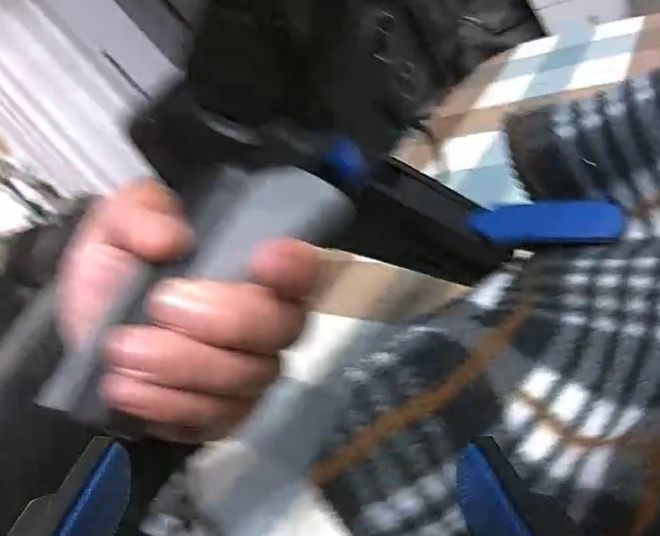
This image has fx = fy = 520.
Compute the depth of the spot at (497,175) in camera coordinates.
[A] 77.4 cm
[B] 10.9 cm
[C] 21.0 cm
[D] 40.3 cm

D

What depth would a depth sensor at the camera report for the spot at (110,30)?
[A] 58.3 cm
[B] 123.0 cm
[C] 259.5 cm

C

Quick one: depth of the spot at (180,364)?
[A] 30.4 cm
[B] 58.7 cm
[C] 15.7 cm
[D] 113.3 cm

C

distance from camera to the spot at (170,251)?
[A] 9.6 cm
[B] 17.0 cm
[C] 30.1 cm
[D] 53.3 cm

B

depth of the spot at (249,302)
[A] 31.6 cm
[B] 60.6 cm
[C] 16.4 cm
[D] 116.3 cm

C

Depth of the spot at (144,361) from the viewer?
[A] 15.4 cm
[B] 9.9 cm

A

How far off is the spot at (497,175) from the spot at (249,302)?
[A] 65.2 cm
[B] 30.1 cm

B

